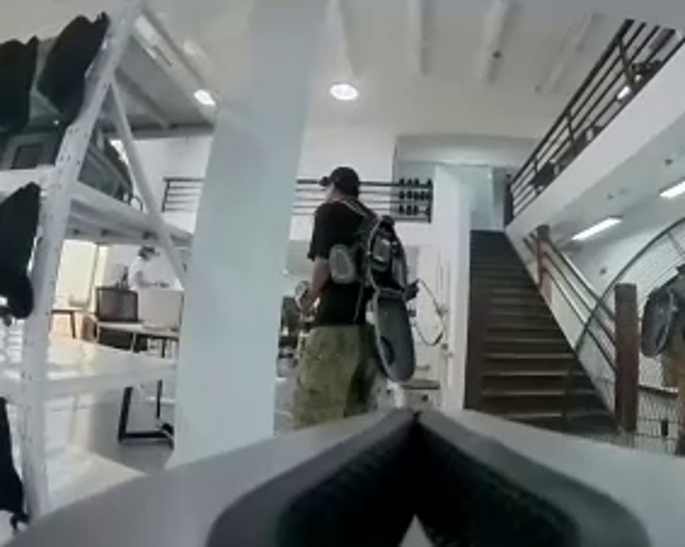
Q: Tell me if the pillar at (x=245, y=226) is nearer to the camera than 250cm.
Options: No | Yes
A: Yes
